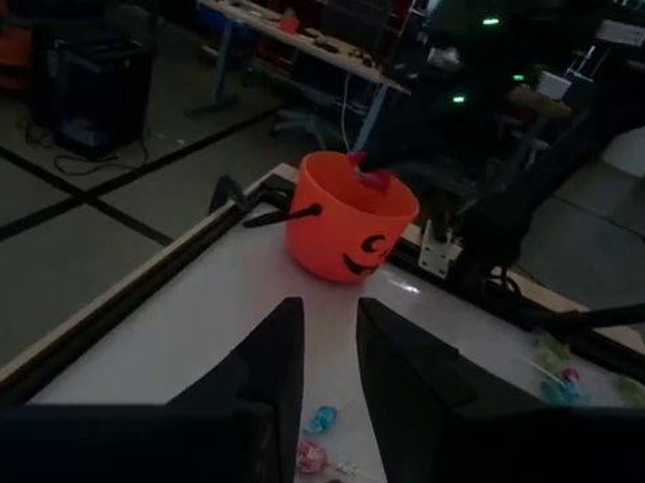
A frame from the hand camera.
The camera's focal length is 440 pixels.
**Question:** depth from camera for the surface at [294, 23]
Give it in feet. Just the number.
**Answer:** 10.3

**Question:** depth from camera for the surface at [496, 39]
Give it in feet. Just the number.
**Answer:** 1.4

**Question:** depth from camera for the surface at [312, 93]
Give it in feet. Just the number.
**Answer:** 11.1

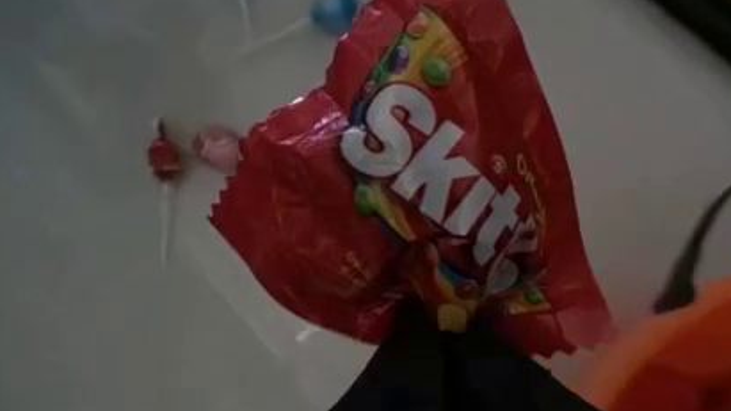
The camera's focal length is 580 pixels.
**Question:** depth from camera for the surface at [589, 20]
Give it in feet. Just the number.
**Answer:** 1.1

**Question:** depth from camera for the surface at [546, 402]
Give it in feet. Just the number.
**Answer:** 0.2

**Question:** depth from camera for the surface at [75, 225]
Give it in feet. Just the number.
**Answer:** 1.2

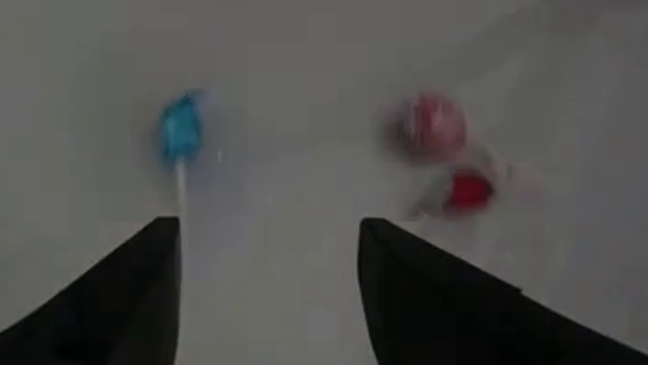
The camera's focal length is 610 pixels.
**Question:** depth from camera for the surface at [382, 189]
Give it in feet. Just the number.
**Answer:** 1.0

**Question:** depth from camera for the surface at [144, 192]
Give it in feet. Just the number.
**Answer:** 0.8

**Question:** depth from camera for the surface at [310, 194]
Give it in feet. Just the number.
**Answer:** 0.9

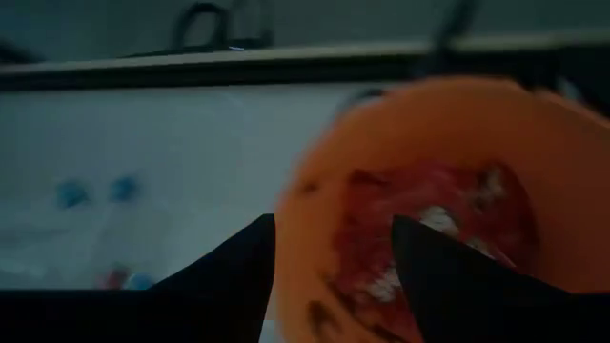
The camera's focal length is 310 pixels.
**Question:** depth from camera for the surface at [329, 169]
Give it in feet. Just the number.
**Answer:** 0.6

**Question:** depth from camera for the surface at [94, 19]
Give it in feet. Just the number.
**Answer:** 5.4

**Question:** depth from camera for the surface at [275, 39]
Give it in feet. Just the number.
**Answer:** 4.3

